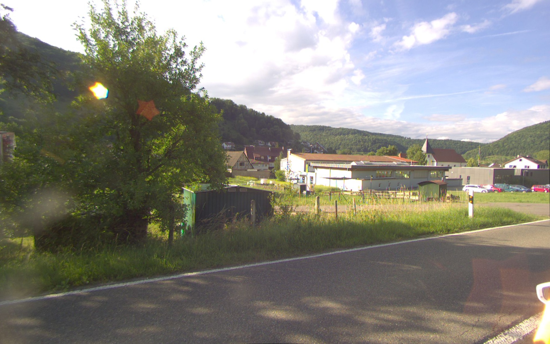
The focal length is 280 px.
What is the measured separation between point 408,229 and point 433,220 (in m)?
1.45

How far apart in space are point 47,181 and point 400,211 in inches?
378

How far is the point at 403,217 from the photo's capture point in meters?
8.13

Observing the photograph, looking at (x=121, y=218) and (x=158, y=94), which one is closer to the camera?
(x=158, y=94)

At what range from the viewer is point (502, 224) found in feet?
28.6

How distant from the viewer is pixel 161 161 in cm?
589

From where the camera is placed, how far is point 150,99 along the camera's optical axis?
578 cm

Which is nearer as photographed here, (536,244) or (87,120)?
(87,120)

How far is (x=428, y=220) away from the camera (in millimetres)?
8268

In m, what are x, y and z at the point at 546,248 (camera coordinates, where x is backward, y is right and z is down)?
(-5.99, 5.73, 1.51)

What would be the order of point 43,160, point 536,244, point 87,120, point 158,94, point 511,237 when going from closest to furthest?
point 43,160 → point 87,120 → point 158,94 → point 536,244 → point 511,237

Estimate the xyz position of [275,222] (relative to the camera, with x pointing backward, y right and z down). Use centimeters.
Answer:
(-832, -4, 135)

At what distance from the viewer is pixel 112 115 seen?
606 cm

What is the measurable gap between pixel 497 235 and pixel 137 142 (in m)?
8.96

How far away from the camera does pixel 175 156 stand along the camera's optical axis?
563cm

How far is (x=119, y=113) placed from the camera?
6.20 m

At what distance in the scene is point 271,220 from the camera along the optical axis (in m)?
7.39

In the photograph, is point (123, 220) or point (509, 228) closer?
point (123, 220)

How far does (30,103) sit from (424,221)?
35.3ft

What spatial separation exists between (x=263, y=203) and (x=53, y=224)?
515 cm

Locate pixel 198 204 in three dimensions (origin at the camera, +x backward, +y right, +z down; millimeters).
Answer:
(-7974, -2215, 831)

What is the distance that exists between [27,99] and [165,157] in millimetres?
3859

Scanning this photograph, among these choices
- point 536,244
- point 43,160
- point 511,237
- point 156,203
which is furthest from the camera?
point 511,237
